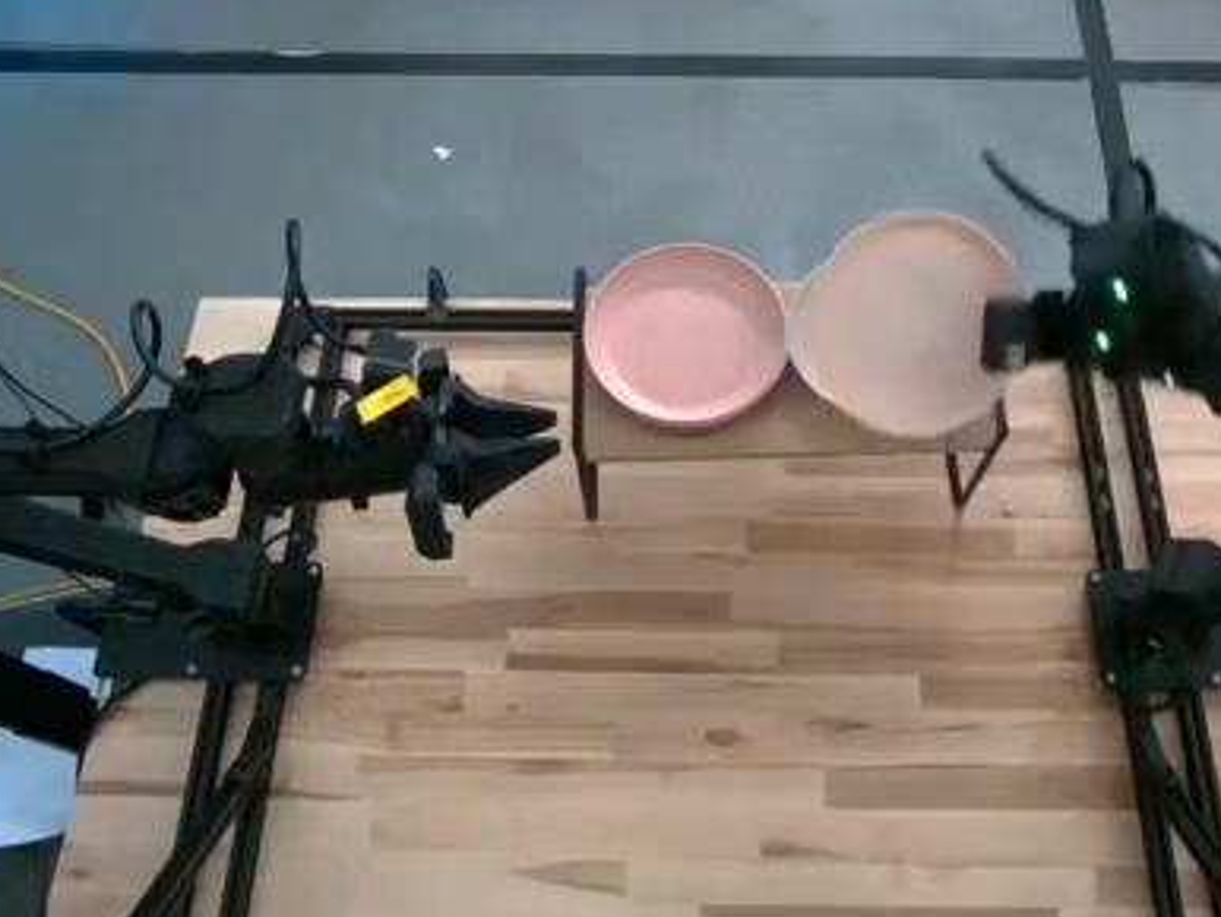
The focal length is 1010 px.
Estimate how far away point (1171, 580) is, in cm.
90.7
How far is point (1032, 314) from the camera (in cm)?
74.7
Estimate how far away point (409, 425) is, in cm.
67.5
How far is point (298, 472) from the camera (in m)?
0.67
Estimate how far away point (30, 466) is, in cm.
67.3
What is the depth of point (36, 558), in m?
0.82
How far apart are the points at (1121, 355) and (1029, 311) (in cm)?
7.2
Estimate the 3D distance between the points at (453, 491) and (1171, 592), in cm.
63.7
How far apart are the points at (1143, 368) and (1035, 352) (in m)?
0.08
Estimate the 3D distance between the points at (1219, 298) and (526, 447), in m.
0.47
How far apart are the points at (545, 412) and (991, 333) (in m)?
0.34
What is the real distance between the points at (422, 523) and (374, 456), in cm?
7.7
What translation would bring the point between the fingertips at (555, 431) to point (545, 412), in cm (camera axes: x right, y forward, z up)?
-0.8, 0.7, 1.4
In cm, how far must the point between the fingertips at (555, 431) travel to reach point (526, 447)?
3.2
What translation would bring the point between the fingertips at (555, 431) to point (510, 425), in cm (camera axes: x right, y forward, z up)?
-3.3, 1.2, 0.5
